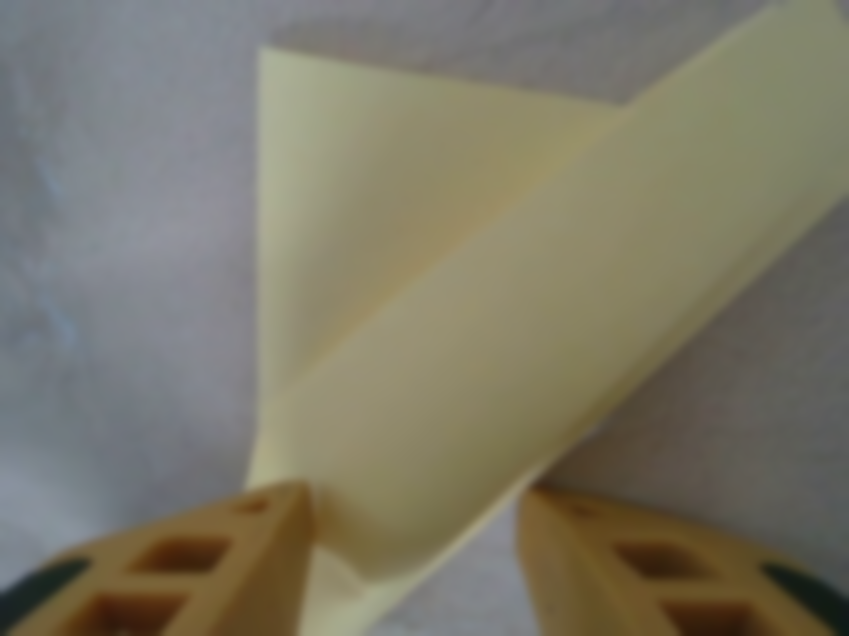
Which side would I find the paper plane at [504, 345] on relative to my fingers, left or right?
right
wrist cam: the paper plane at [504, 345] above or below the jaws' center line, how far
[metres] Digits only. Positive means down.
-0.035
